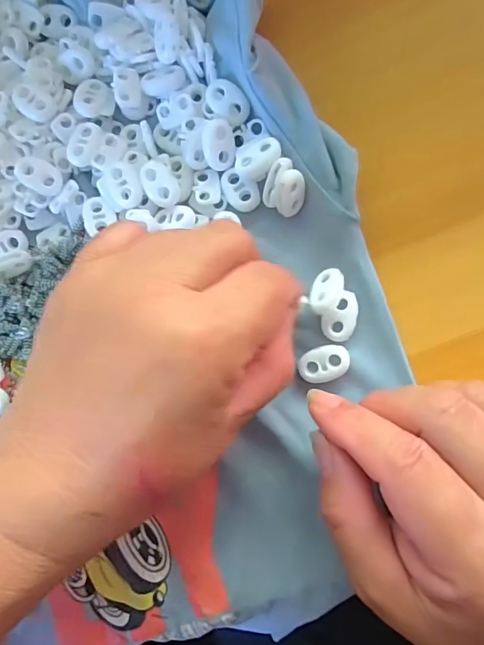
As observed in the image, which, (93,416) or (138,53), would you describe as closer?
(93,416)

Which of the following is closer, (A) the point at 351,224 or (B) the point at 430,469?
(B) the point at 430,469

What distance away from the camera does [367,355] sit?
20.0 cm

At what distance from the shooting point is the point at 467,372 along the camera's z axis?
0.638ft

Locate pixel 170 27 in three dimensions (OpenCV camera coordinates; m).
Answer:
(-0.033, -0.135, 0.209)

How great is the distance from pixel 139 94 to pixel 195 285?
0.428 feet

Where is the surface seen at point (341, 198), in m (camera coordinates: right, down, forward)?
(0.043, -0.053, 0.196)

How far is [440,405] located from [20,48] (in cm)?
25.8

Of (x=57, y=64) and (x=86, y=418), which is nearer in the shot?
(x=86, y=418)

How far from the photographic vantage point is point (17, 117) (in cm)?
22.2

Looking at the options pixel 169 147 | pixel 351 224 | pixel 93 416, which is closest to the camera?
pixel 93 416

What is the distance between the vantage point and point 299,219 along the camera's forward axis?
210mm

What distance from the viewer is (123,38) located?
217mm

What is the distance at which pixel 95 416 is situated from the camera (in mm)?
135

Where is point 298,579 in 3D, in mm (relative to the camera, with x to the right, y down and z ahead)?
(25, 112, 199)

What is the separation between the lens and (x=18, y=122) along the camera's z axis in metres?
0.222

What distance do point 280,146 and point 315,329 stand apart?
83 mm

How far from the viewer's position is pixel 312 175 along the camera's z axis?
0.201 m

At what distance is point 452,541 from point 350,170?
0.144m

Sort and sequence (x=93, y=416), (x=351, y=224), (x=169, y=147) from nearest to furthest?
(x=93, y=416) < (x=351, y=224) < (x=169, y=147)

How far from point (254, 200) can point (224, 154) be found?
0.082ft

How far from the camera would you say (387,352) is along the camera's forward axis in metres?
0.198

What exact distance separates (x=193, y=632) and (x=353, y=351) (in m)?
0.147
